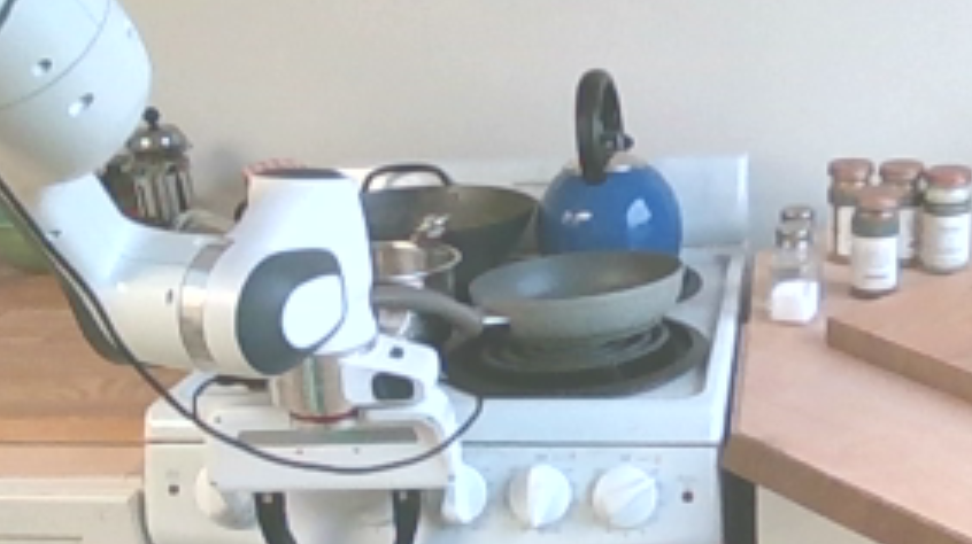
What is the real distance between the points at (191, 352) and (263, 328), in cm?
6.2
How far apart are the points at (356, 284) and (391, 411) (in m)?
0.102
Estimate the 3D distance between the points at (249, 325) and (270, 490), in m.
0.228
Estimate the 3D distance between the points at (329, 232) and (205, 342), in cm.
12.3
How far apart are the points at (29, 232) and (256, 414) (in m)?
0.240
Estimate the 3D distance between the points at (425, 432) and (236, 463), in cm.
15.4
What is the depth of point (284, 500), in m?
1.078
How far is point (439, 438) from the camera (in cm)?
103.5
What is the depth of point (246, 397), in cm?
104.1
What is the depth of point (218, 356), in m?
0.907
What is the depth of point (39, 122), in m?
0.708
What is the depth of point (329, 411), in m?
1.025
